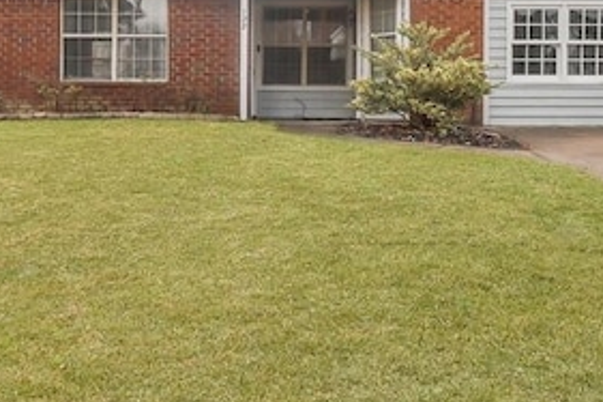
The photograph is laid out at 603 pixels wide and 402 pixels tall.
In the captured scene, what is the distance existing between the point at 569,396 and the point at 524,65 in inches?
417

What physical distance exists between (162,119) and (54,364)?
29.1 ft

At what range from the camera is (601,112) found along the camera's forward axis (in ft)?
41.5

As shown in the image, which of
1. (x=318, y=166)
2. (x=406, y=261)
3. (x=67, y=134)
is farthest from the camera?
(x=67, y=134)

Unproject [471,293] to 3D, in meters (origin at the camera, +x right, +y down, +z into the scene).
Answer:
(0.96, 0.51, 4.11)

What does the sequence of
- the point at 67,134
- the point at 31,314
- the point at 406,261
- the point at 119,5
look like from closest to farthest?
the point at 31,314, the point at 406,261, the point at 67,134, the point at 119,5

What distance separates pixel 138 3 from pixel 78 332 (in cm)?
1111

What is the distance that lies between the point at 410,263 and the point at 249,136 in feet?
18.4

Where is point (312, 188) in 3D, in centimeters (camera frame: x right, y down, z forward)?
(10, -13, 652)

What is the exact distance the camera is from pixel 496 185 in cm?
664

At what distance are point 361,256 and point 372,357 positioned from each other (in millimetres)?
1331

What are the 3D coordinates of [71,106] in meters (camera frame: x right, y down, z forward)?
(-4.41, -1.84, 13.75)

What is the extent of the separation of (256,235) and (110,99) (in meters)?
9.60

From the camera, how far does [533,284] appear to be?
4218mm

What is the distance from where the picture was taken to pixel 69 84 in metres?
13.8

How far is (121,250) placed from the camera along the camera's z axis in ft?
16.0

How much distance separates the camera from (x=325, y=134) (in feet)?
34.9

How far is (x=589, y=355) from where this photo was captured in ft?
11.2

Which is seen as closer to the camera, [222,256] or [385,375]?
[385,375]

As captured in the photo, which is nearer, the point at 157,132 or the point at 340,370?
the point at 340,370

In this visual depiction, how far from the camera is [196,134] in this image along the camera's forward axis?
988 centimetres

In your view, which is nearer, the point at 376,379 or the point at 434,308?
the point at 376,379

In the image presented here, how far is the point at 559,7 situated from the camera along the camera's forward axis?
1248 centimetres
